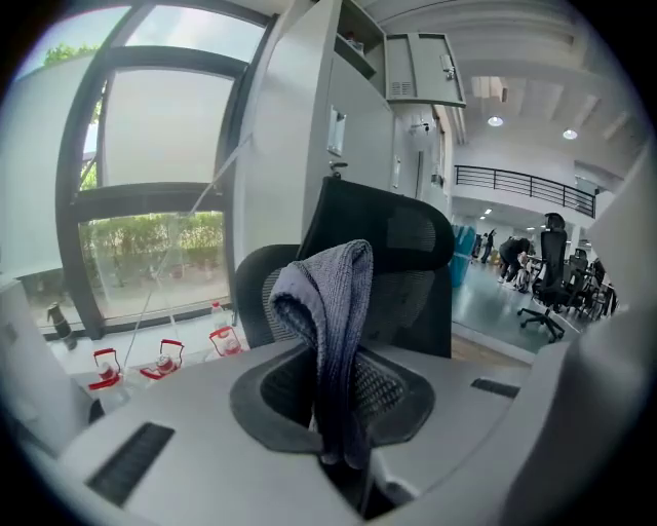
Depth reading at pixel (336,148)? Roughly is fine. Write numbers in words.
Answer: Two hundred eighty-eight millimetres.
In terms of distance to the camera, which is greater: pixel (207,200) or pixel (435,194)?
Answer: Pixel (435,194).
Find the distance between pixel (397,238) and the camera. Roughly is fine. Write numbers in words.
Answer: Three hundred one millimetres.
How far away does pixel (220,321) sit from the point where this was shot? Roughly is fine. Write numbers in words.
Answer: Six hundred twenty-three millimetres.
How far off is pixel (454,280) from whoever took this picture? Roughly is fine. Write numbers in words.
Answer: One thousand nine hundred fifty-nine millimetres.
